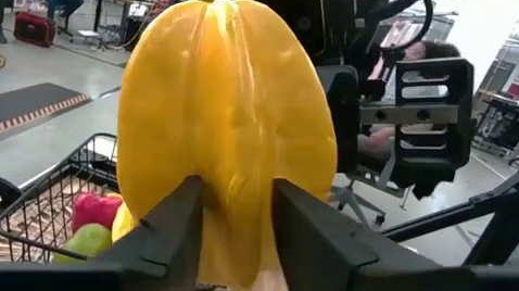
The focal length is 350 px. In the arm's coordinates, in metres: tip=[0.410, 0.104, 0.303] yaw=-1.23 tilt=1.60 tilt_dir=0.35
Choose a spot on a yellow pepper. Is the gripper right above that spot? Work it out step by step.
Yellow pepper: at (224, 119)
Going straight down, the gripper lands at: (243, 195)
Gap right in the picture ≈ -0.013 m
Gap up in the picture ≈ -0.004 m
Picture right, in the arm's axes = (cos(yaw), sin(yaw)) = (cos(-1.23), sin(-1.23)) = (0.334, -0.942)
Picture up, in the arm's axes = (-sin(yaw), cos(yaw)) = (0.942, 0.334)
Move = gap right × picture right + gap up × picture up = -0.013 × (0.334, -0.942) + (-0.004) × (0.942, 0.334) = (-0.008, 0.011) m
Target = tip + move = (0.410, 0.104) + (-0.008, 0.011) = (0.402, 0.115) m
Distance to move = √((-0.008)² + 0.011²) = 0.014 m
Lined up (within 0.02 m)? 0.014 < 0.02, so yes
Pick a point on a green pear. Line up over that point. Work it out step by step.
Green pear: at (89, 241)
Going straight down, the gripper lands at: (243, 195)
Gap right in the picture ≈ -0.099 m
Gap up in the picture ≈ 0.251 m, ignoring height (the point only appears below the landing spot because of the viewpoint)
Picture right, in the arm's axes = (cos(yaw), sin(yaw)) = (cos(-1.23), sin(-1.23)) = (0.334, -0.942)
Picture up, in the arm's axes = (-sin(yaw), cos(yaw)) = (0.942, 0.334)
Move = gap right × picture right + gap up × picture up = -0.099 × (0.334, -0.942) + 0.251 × (0.942, 0.334) = (0.203, 0.177) m
Target = tip + move = (0.410, 0.104) + (0.203, 0.177) = (0.613, 0.281) m
Distance to move = √(0.203² + 0.177²) = 0.269 m
Lined up already (within 0.02 m)? 0.269 ≥ 0.02, so no
